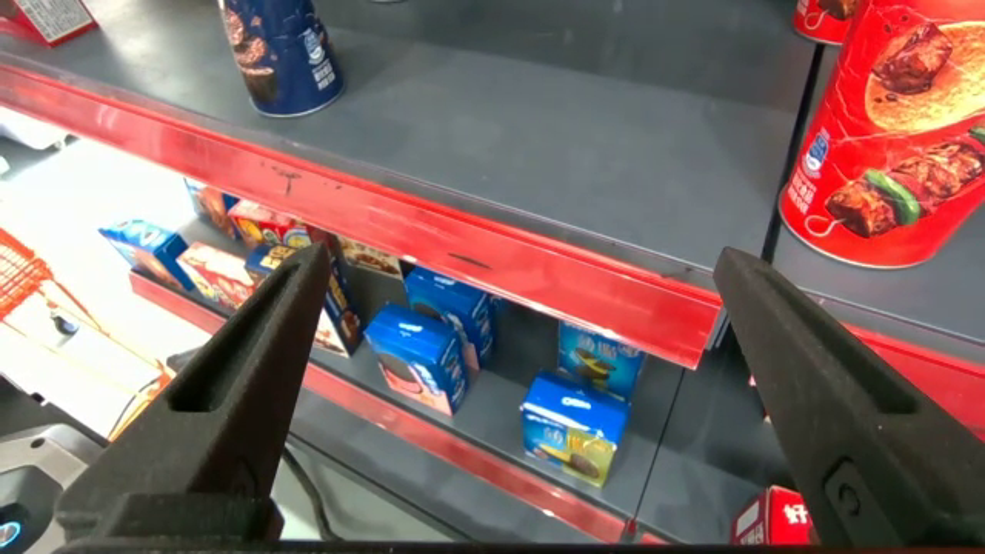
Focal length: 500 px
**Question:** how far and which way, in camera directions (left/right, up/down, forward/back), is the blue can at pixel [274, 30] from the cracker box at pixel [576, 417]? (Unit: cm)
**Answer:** left: 21.3 / up: 28.6 / back: 20.2

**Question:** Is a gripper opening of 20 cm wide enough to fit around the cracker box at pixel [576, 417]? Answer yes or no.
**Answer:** yes

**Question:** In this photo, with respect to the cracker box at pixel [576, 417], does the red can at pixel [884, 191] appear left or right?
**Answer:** right

